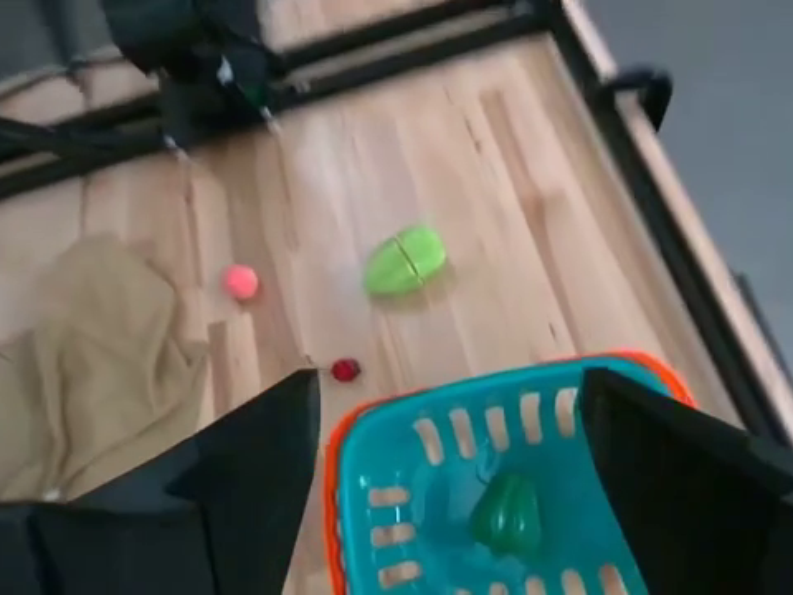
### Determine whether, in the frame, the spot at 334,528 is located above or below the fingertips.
Below.

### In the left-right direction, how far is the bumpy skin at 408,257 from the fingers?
Left by 0.9cm.

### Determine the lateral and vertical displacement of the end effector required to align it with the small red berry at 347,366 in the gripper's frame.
Left by 6.1cm, down by 15.7cm.

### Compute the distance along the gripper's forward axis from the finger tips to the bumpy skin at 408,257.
33.7cm.

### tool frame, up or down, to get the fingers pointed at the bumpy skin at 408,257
Down.

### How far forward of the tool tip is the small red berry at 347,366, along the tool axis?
30.9cm.

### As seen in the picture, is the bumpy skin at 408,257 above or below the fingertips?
Above.

